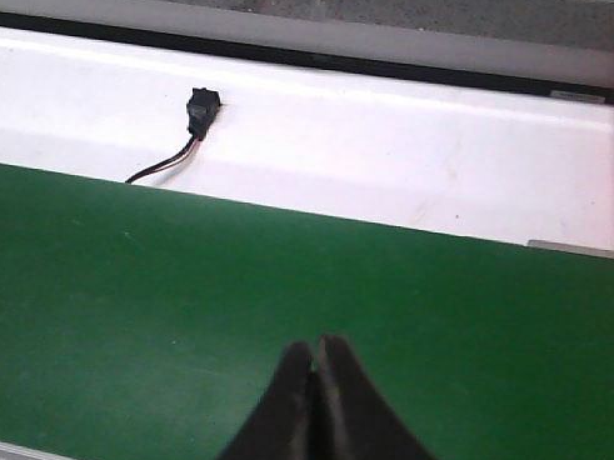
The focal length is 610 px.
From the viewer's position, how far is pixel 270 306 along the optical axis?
0.311 m

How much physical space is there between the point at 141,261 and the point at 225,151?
0.143 m

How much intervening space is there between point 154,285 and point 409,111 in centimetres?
23.8

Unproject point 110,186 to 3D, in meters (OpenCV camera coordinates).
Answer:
(-0.113, -0.025, 0.355)

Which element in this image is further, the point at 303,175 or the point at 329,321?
the point at 303,175

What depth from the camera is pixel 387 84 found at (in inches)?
18.69

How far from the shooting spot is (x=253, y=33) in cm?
48.3

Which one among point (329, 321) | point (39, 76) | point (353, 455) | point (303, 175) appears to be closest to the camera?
point (353, 455)

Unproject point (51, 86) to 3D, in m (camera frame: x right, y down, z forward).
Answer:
(-0.203, -0.114, 0.494)

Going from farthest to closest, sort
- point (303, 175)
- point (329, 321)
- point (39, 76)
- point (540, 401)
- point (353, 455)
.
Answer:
point (39, 76), point (303, 175), point (329, 321), point (540, 401), point (353, 455)

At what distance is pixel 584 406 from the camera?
10.90 inches

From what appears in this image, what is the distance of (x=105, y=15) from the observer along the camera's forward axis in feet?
1.659

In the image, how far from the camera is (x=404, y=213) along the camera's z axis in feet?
1.351

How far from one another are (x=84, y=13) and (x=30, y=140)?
4.80 inches

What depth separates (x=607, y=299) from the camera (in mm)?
300

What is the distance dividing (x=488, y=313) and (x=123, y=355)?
0.590 ft

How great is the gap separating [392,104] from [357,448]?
0.410m

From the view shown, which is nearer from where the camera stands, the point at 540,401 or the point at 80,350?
the point at 540,401

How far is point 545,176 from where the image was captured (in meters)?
0.420

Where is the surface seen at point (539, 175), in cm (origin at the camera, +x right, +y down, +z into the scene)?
(15.9, -3.7, 42.1)

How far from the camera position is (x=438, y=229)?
0.403 metres

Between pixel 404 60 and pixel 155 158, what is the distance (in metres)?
0.203

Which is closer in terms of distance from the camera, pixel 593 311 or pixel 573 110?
pixel 593 311
